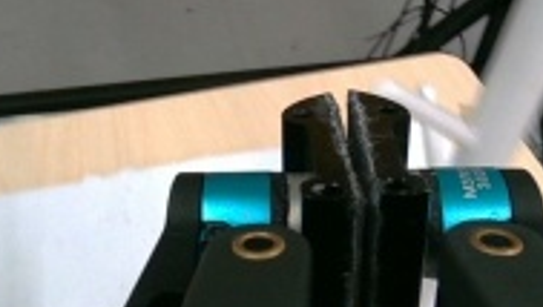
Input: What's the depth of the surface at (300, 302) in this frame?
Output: 64mm
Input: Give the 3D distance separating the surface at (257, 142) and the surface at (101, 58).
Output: 1096mm
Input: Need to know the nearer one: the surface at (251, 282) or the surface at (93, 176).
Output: the surface at (251, 282)
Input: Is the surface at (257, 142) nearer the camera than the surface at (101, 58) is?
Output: yep
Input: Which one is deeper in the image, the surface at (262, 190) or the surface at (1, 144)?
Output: the surface at (1, 144)
